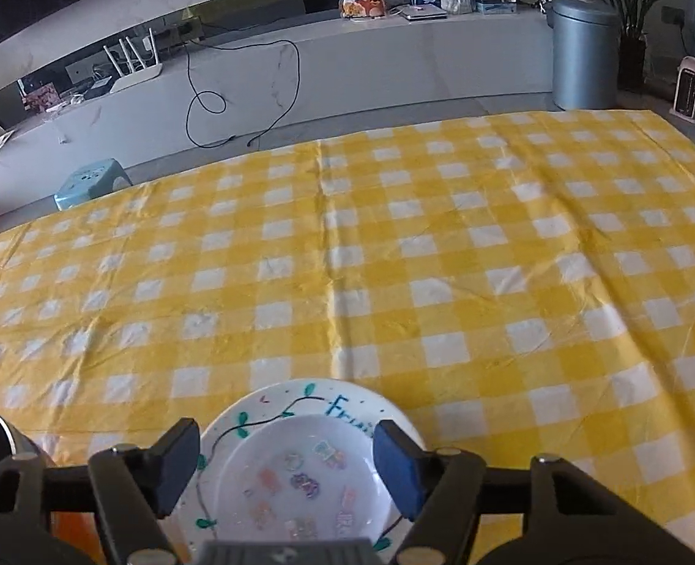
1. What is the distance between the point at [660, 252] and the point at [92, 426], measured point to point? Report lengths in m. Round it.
Taking depth into account, the point at [660, 252] and the point at [92, 426] are 0.5 m apart.
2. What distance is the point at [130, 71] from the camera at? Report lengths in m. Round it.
In this image, the depth of the point at [130, 71] is roughly 1.5 m.
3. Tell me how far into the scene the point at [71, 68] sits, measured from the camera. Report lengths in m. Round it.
Looking through the camera, the point at [71, 68] is about 1.5 m away.
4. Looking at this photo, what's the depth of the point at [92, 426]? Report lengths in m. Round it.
The point at [92, 426] is at a depth of 0.3 m.
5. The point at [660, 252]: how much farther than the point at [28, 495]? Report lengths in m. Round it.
From the viewpoint, the point at [660, 252] is farther than the point at [28, 495] by approximately 0.3 m.
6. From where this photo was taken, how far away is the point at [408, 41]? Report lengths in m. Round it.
Along the camera's viewing axis, the point at [408, 41] is 1.4 m out.
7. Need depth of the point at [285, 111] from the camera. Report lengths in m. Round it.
In this image, the depth of the point at [285, 111] is roughly 1.5 m.
